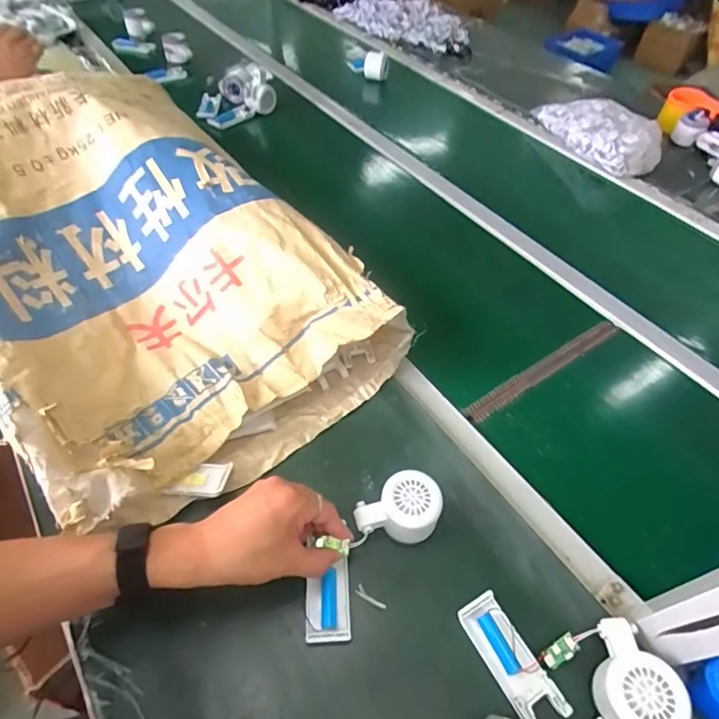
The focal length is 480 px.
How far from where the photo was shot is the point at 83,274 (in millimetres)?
596

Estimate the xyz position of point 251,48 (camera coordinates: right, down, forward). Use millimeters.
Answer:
(-364, -1054, 1616)

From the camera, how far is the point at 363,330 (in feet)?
1.759

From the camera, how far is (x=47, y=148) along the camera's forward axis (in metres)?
0.636

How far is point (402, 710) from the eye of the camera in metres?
0.388

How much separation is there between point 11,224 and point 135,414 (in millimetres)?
288

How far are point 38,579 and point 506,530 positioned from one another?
0.409 meters

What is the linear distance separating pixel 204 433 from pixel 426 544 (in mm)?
263

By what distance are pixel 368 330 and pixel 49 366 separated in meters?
0.349

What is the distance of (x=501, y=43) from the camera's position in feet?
5.157

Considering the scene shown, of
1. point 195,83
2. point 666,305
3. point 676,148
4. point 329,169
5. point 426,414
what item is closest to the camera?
point 426,414

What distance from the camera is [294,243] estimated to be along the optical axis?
549 millimetres

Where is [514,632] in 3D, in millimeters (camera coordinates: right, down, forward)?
(136, 239, 418)

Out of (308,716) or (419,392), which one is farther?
(419,392)

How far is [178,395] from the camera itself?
1.789ft

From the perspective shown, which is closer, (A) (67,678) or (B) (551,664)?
(B) (551,664)

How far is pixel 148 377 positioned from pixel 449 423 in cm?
35.8

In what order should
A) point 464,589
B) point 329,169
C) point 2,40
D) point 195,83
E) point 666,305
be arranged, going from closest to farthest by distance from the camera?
point 464,589
point 666,305
point 2,40
point 195,83
point 329,169

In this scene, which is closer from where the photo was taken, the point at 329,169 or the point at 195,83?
the point at 195,83

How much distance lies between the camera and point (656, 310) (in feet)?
2.894

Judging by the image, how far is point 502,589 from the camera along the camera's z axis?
0.453 m

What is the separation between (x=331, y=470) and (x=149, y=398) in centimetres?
22.2

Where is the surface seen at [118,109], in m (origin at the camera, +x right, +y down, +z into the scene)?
(-0.338, -0.350, 0.669)
